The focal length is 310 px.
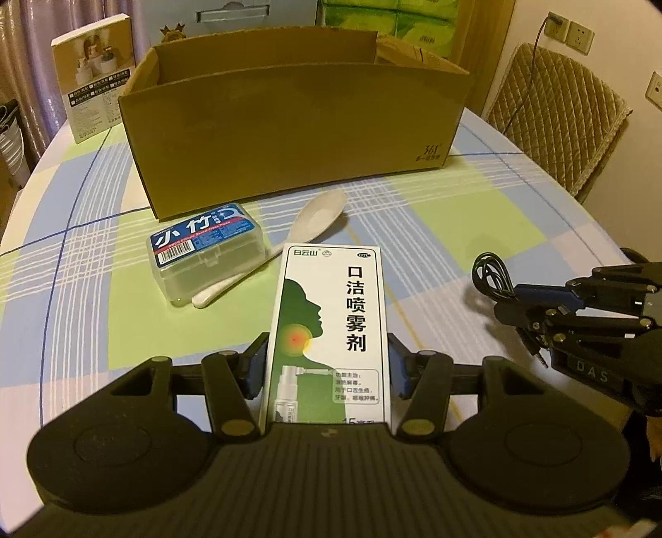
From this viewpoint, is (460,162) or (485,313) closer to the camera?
(485,313)

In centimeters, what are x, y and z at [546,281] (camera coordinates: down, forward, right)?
(1.7, 25.1, 21.7)

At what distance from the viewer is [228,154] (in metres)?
0.238

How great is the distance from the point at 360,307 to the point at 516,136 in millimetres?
947

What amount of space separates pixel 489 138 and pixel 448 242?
303 millimetres

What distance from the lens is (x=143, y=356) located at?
17.8 centimetres

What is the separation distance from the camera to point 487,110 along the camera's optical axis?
892 millimetres

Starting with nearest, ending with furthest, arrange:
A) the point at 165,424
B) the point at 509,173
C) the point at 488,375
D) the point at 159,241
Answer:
1. the point at 165,424
2. the point at 488,375
3. the point at 159,241
4. the point at 509,173

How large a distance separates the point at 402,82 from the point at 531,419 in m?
0.275

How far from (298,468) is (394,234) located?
24.4cm

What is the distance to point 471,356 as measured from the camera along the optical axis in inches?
7.82

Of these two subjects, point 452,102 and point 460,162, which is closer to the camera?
point 452,102

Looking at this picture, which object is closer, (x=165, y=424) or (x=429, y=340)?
(x=165, y=424)

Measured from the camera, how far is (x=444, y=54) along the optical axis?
47.3cm

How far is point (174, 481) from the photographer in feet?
0.129

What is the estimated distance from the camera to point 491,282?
0.686 ft

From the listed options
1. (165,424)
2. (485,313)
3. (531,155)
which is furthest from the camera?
(531,155)

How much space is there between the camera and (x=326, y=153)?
0.910ft

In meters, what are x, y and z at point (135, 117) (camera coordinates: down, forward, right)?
(-0.109, 0.177, -0.143)

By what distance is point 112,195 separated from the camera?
0.917 ft

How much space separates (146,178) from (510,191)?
41.2cm

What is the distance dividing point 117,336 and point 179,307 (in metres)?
0.055

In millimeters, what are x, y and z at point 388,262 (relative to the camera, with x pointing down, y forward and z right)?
(-1, 251, 49)
